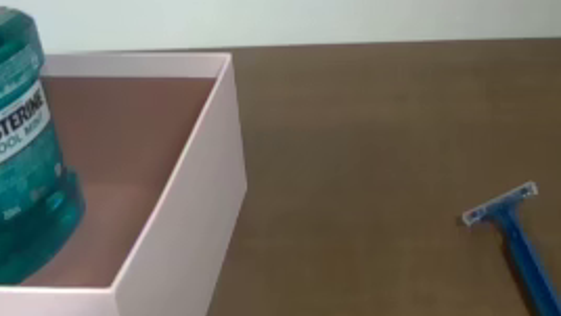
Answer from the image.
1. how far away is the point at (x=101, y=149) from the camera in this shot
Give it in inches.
~16.7 inches.
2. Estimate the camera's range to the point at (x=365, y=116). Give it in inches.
~19.8 inches.
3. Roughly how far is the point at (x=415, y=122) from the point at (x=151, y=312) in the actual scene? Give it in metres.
~0.286 metres.
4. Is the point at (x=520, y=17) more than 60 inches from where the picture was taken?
No.
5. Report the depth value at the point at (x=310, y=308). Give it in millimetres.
~341 millimetres.
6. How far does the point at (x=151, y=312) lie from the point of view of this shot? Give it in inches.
~10.2 inches.
